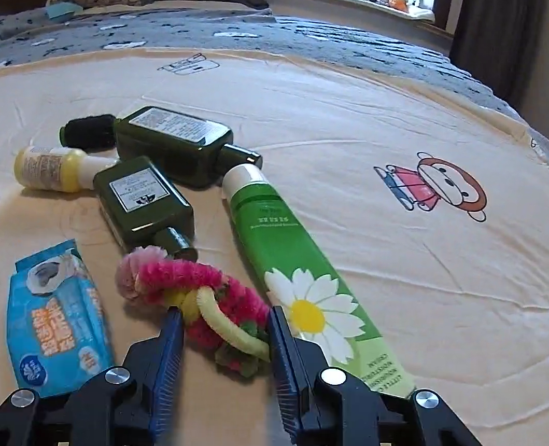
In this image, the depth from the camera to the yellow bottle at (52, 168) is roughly 171 mm.
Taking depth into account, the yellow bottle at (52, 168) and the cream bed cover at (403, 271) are 231 mm apart.
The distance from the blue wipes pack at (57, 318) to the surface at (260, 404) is 90 mm.
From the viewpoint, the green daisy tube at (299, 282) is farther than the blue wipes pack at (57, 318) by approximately 44 mm.
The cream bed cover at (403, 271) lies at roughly 177 mm from the camera.
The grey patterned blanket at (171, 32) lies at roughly 590 mm from the camera.
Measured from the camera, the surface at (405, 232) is 203 mm away.
